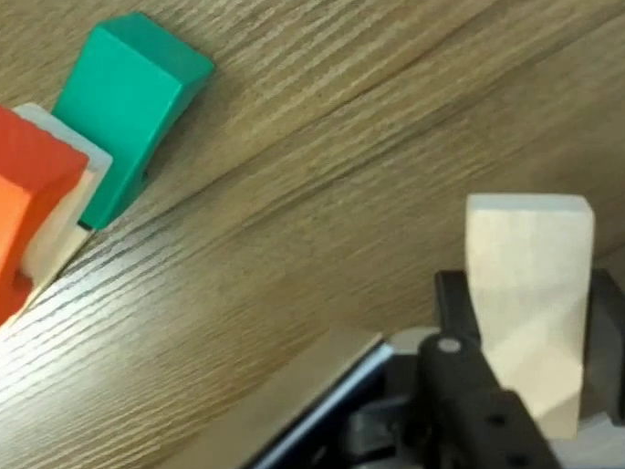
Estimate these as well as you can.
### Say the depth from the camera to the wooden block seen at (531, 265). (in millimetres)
approx. 157 mm

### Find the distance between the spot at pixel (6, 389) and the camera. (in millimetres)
approx. 310 mm

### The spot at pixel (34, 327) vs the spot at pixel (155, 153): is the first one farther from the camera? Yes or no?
yes

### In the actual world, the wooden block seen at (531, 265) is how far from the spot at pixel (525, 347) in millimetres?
approx. 21 mm

